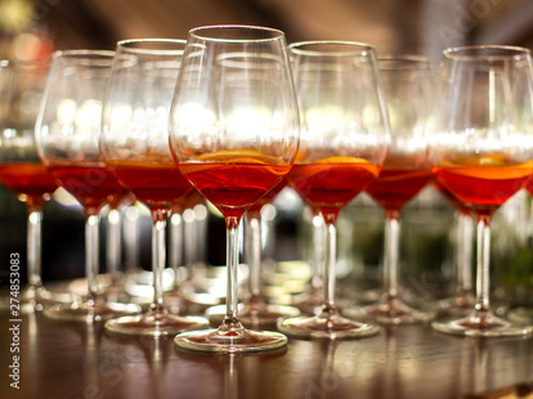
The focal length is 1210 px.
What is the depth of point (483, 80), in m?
0.946
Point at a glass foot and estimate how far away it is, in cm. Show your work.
Position in the image: (231, 339)
Opposite edges: (174, 339), (287, 339)
Span in the image = 287 - 174 = 113 px
Actual span: about 7.6 cm
Distance from the camera = focal length * actual span / span in the image = 1210 * 7.6 / 113 = 81.4 cm
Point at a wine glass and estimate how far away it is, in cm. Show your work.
Position in the image: (234, 144)
Opposite edges: (229, 350), (237, 26)
Span in the image = sqrt((237 - 229)^2 + (350 - 26)^2) = 324 px
Actual span: about 21.8 cm
Distance from the camera = focal length * actual span / span in the image = 1210 * 21.8 / 324 = 81.4 cm
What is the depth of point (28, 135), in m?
1.052
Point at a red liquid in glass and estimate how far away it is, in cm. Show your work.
Position in the image: (234, 178)
Opposite edges: (189, 180), (285, 175)
Span in the image = sqrt((285 - 189)^2 + (180 - 175)^2) = 96 px
Actual span: about 6.5 cm
Distance from the camera = focal length * actual span / span in the image = 1210 * 6.5 / 96 = 81.9 cm
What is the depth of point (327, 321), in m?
0.896
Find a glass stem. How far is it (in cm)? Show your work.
Position in the image: (232, 269)
Opposite edges: (229, 323), (232, 216)
Span in the image = sqrt((232 - 229)^2 + (323 - 216)^2) = 107 px
Actual span: about 7.3 cm
Distance from the camera = focal length * actual span / span in the image = 1210 * 7.3 / 107 = 82.6 cm
